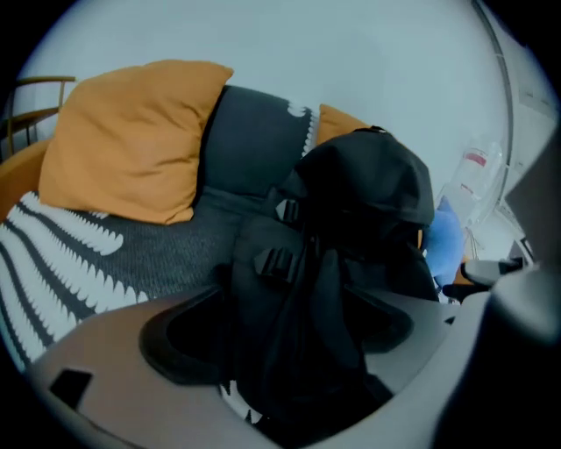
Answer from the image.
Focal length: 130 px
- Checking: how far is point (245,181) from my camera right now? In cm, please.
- ~33.7 cm
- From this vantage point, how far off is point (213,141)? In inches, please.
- ~10.5 in
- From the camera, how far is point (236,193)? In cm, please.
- ~35.5 cm
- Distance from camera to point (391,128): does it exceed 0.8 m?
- No
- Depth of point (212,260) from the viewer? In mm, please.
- ~182 mm
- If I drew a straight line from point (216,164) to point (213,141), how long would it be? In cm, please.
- ~5.7 cm
